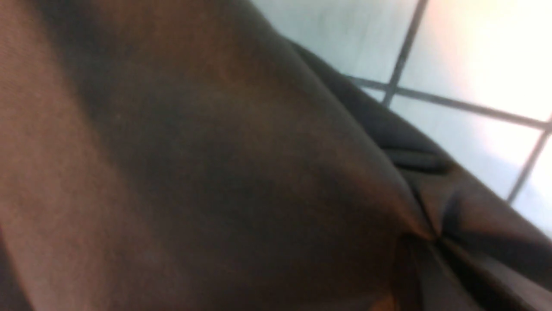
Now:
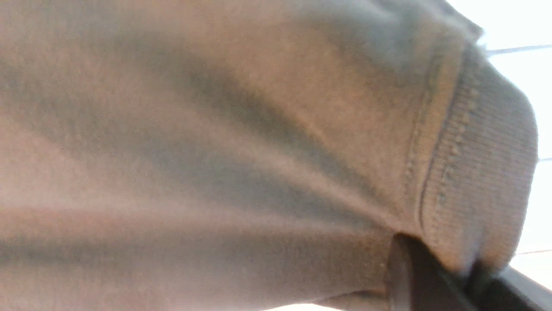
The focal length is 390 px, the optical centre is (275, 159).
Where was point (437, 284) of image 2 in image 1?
on the gripper
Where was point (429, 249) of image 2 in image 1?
on the gripper
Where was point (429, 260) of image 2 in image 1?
on the gripper
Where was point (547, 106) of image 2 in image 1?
out of view
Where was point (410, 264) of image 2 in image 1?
on the gripper
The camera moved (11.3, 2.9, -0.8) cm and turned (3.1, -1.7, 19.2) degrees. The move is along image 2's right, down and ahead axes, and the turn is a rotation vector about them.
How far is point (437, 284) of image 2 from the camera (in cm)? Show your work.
Same point in image 1: it moves with the camera, so can't triangulate
Depth by eye ≈ 8.9 cm
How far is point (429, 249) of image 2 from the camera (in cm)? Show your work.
Same point in image 1: it moves with the camera, so can't triangulate
Depth by eye ≈ 9.9 cm
